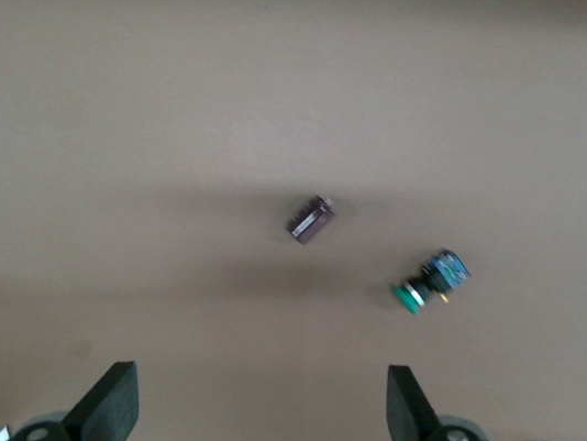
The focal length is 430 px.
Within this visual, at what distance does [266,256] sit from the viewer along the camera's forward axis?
0.493m

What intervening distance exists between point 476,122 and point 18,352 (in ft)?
1.976

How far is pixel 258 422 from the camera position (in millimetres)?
522

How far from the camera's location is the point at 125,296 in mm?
501

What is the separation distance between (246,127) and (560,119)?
1.146ft

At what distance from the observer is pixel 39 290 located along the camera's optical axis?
50.1 centimetres

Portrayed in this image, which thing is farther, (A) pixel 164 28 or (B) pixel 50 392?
(B) pixel 50 392

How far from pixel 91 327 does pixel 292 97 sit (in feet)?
1.177

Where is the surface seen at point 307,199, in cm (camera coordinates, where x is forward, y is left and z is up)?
(48.3, -1.6, 2.4)

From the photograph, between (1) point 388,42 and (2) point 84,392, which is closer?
(1) point 388,42

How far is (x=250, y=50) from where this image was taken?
1.515ft

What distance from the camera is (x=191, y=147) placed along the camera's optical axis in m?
0.477

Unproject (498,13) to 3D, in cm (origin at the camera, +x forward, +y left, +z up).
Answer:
(45.5, -22.2, 22.4)

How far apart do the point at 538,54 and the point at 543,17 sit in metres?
0.039

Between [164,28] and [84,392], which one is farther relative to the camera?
[84,392]

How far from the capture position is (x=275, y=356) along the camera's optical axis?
51.0 cm

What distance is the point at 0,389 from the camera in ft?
1.700
